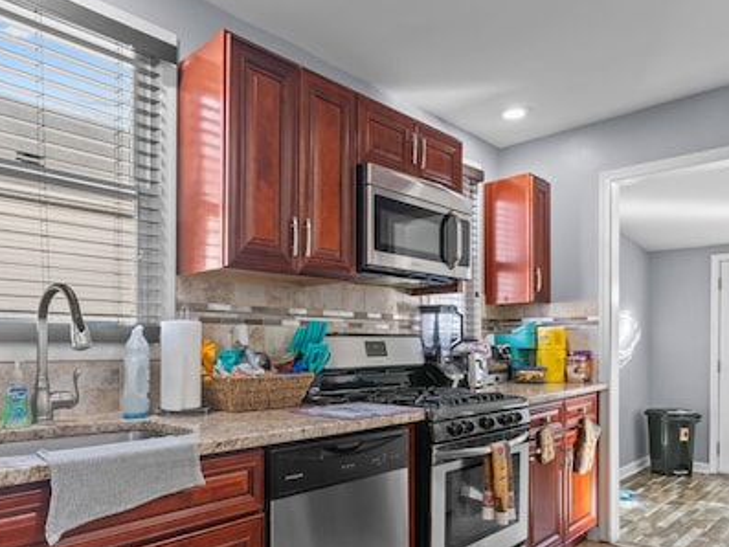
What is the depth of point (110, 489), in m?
1.294
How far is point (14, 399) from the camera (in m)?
1.695
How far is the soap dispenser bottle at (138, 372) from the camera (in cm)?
192.2
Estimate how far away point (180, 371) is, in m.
1.978
